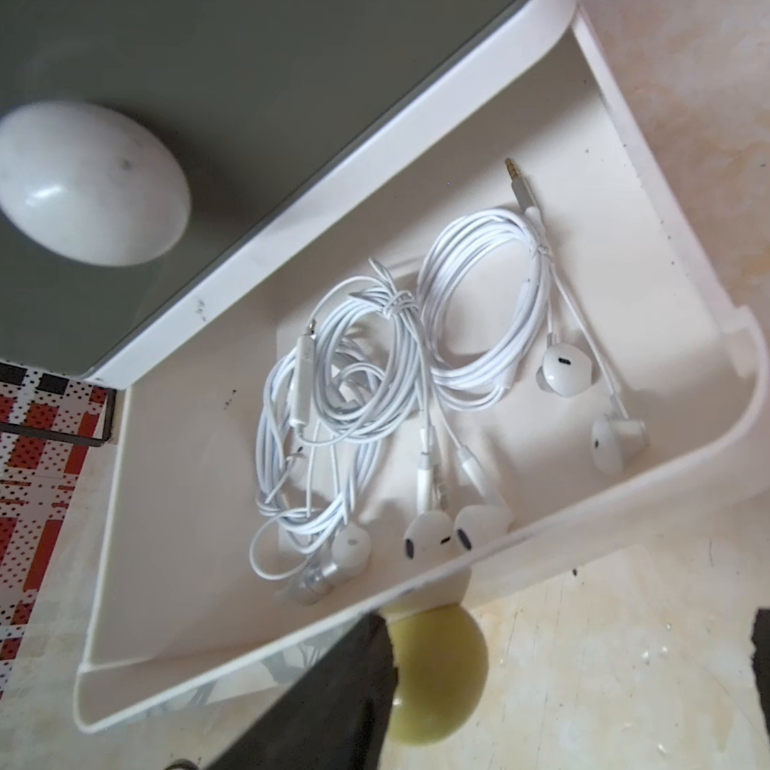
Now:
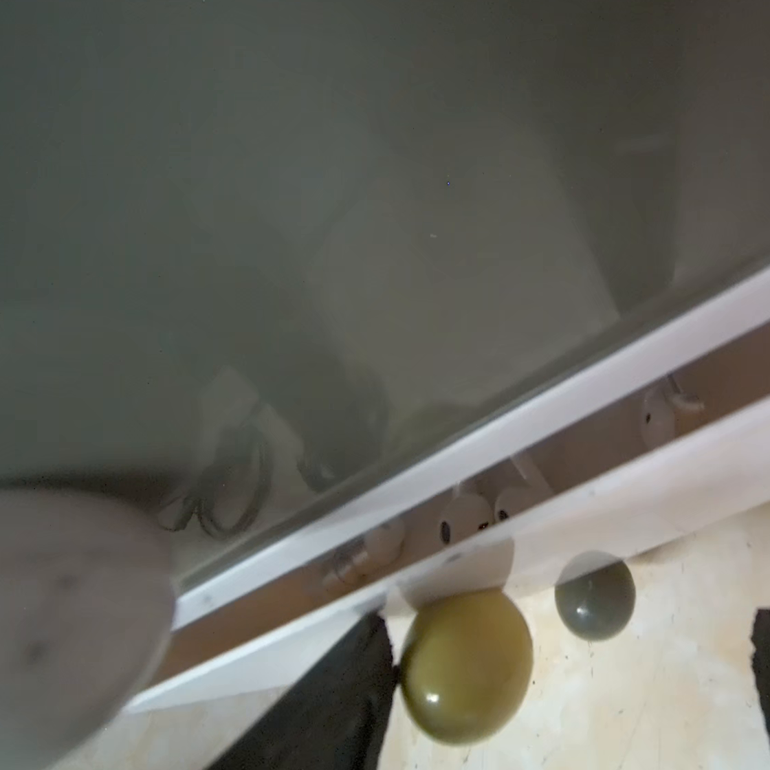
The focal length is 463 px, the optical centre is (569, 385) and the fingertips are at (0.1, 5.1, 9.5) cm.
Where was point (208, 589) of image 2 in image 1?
[201, 292]
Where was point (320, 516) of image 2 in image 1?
[279, 215]
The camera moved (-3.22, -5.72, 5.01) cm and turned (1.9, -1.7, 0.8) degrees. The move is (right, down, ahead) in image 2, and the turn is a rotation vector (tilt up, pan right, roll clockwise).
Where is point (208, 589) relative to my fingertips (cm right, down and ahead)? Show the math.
Same point in image 1: (201, 292)
Lens distortion: small
Corrected for the turn = (201, 292) rotated by (-1.9, 1.7, -0.8) degrees = (224, 315)
Parallax in y = 315 - 589 = -274 px
Pixels from centre = 315 - 385 = -70 px
Depth = (focal length · move down - pixels from centre · move ahead) / parallax = (463 · (-5.72) - (-70) · 5.01) / (-274) = (-2648.36 - (-350.7)) / (-274) = -2297.66 / (-274) = 8.4 cm
Right of the camera ≈ -6.6 cm
Down from the camera ≈ 3.5 cm
From the fingertips = (right, down, depth) - fingertips = (-6.6, 3.5, 8.4) - (0.1, 5.1, 9.5) = (-6.7, -1.6, -1.1) cm
Would the fingertips close on that exact spot? no
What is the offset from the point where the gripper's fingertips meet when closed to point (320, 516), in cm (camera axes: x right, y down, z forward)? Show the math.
Same point in image 1: (279, 215)
Lens distortion: small, but non-square pixels can throw off triangulation
Estimated depth ≈ 7.7 cm
Right of the camera ≈ -4.1 cm
Down from the camera ≈ 2.0 cm
From the fingertips = (right, down, depth) - fingertips = (-4.1, 2.0, 7.7) - (0.1, 5.1, 9.5) = (-4.2, -3.1, -1.8) cm
Would the fingertips close on that exact spot? no
